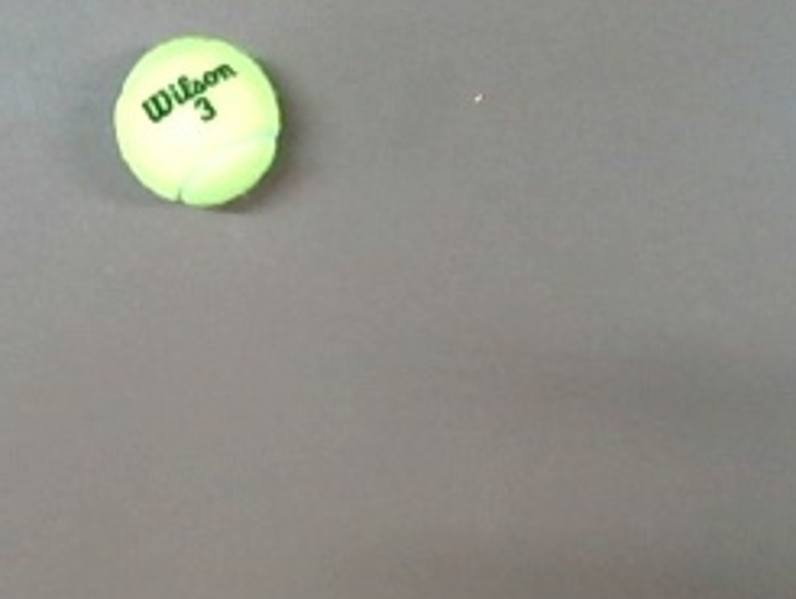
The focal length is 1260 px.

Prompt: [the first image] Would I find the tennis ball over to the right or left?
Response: left

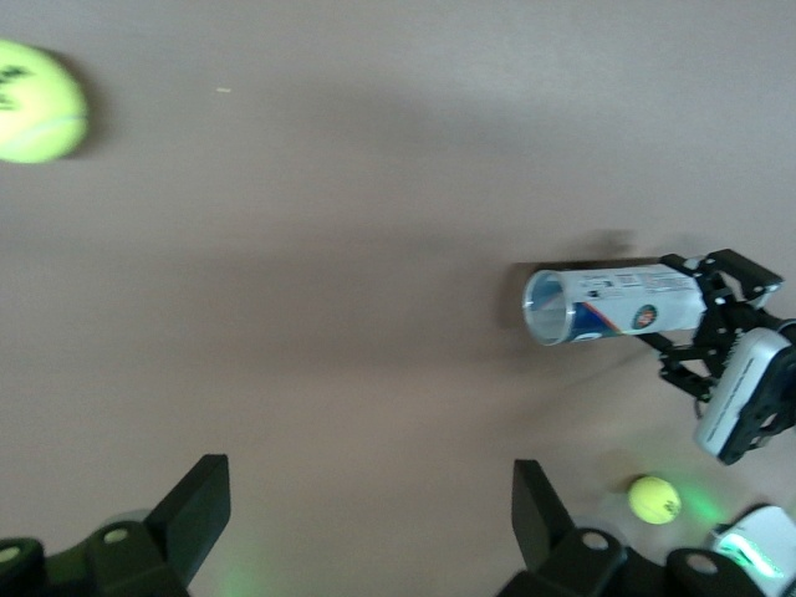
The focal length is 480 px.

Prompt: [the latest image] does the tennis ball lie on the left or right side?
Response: left

